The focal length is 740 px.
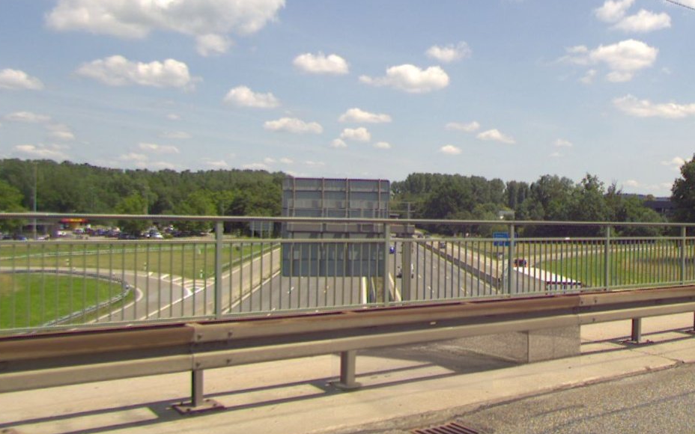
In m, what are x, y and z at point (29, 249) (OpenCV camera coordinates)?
(-3.23, 0.33, 8.36)

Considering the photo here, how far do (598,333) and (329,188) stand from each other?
2539 cm

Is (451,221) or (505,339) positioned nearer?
(505,339)

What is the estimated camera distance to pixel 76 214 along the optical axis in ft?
28.1

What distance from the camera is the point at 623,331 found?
9061mm

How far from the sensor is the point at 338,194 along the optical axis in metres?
33.9

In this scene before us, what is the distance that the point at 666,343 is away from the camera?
8.32m

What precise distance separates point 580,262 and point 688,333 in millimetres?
3791

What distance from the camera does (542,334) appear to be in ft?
28.8

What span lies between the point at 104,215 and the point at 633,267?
937cm

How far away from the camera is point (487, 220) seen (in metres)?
11.5

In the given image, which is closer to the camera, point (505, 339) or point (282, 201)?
point (505, 339)

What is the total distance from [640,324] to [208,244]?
17.4 ft

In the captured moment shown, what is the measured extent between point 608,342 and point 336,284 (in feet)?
12.1

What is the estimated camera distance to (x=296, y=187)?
34.0 meters

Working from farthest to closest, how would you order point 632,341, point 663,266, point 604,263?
point 663,266
point 604,263
point 632,341

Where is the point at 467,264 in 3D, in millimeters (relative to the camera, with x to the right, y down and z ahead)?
(1859, 707, 11328)

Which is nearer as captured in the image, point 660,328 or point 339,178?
point 660,328

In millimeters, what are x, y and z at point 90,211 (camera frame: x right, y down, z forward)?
(-2679, -51, 8472)

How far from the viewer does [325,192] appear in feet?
111

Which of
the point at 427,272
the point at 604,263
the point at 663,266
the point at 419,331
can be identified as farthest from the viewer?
the point at 663,266

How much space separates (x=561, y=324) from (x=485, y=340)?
4.04 ft

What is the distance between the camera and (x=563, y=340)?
7891 mm
